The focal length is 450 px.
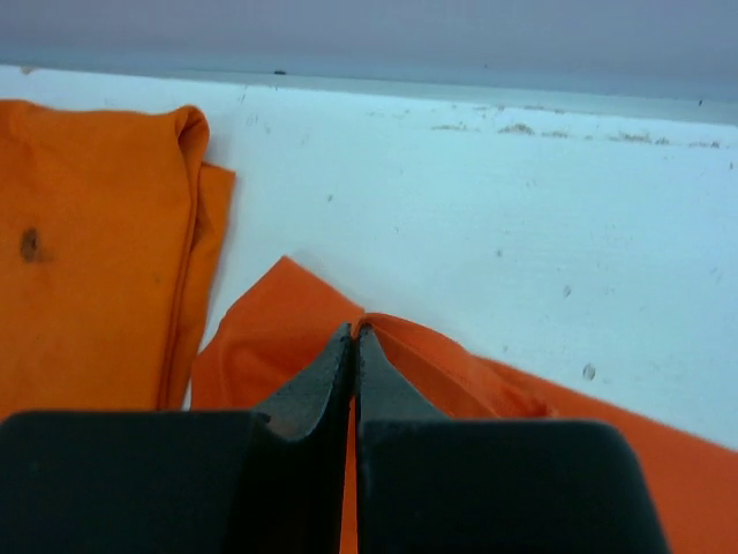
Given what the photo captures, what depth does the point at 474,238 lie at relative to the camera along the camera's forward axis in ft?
0.87

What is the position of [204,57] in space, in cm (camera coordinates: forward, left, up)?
(30.0, 11.6, 15.1)

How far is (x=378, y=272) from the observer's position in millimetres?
263

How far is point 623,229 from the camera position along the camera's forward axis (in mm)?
262

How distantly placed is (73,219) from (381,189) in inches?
7.01

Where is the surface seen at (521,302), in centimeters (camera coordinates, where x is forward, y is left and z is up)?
(25.5, -8.3, -1.3)

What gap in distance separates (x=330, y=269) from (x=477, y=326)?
0.298ft

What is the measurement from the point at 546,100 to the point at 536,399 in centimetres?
18.8

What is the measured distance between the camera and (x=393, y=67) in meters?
0.29

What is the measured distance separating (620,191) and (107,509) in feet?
0.97

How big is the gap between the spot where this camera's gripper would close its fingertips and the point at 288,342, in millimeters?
78

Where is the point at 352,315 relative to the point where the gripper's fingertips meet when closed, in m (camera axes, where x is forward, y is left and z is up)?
(0.089, 0.005, 0.006)

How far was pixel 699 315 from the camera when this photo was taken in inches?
9.81

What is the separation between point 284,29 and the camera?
0.28 meters

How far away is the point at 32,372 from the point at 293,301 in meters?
0.14

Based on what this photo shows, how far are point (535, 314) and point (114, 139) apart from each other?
10.13 inches

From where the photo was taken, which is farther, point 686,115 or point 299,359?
point 686,115

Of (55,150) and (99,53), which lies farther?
(99,53)

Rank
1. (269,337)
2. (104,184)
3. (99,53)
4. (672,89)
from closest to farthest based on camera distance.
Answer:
(269,337), (104,184), (672,89), (99,53)

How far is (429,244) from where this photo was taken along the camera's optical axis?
26.5 centimetres

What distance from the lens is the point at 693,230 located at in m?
0.26

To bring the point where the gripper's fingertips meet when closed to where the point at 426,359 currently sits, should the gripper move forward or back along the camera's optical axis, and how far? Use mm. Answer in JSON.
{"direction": "forward", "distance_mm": 74}

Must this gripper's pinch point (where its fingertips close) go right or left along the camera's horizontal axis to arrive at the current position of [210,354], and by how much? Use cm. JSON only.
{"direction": "left", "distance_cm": 7.9}

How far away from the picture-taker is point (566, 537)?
2.9 cm

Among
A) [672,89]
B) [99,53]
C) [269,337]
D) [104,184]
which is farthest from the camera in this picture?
[99,53]

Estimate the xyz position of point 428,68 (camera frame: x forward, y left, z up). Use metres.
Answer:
(0.292, -0.034, 0.138)

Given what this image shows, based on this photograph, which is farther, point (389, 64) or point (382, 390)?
point (389, 64)
